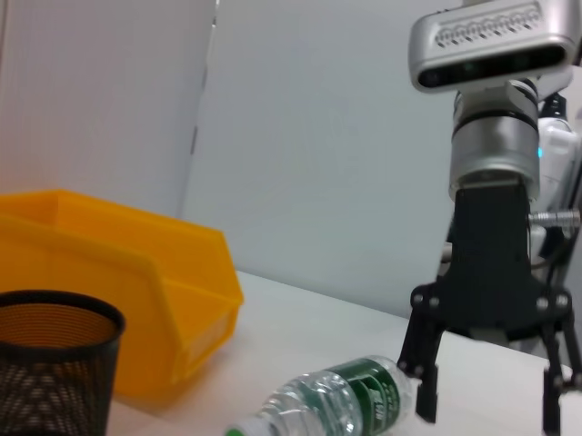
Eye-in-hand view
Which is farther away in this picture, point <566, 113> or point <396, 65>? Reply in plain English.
The farther one is point <566, 113>.
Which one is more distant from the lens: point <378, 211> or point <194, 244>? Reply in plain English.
Point <378, 211>.
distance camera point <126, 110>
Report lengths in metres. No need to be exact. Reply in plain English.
0.66 m from the camera.
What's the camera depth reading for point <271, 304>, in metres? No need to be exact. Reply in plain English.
About 0.74 m from the camera.
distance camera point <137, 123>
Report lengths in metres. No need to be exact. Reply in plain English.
Point <137, 123> sits about 0.70 m away.
